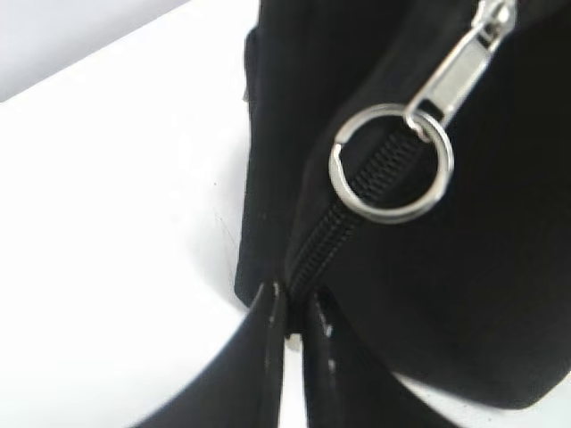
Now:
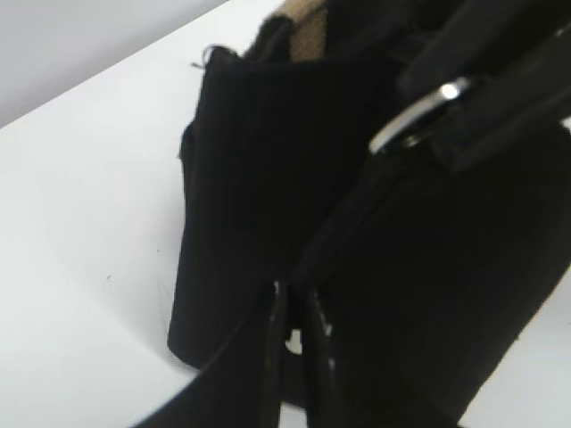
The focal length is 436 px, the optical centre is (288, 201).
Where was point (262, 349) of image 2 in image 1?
on the gripper
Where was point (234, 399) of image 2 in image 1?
on the gripper
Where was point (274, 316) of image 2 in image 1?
on the gripper
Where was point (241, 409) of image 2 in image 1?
on the gripper
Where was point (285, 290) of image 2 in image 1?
on the gripper
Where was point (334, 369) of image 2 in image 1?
on the gripper
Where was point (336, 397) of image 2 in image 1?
on the gripper
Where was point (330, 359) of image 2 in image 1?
on the gripper
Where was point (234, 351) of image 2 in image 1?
on the gripper
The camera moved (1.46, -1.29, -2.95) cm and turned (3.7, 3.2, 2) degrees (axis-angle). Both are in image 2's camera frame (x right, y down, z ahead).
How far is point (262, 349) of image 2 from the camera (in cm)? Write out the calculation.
In image 1: it moves with the camera, so can't triangulate
Depth ≈ 8.3 cm
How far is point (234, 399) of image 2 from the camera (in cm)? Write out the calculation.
In image 1: it moves with the camera, so can't triangulate
Depth ≈ 6.8 cm
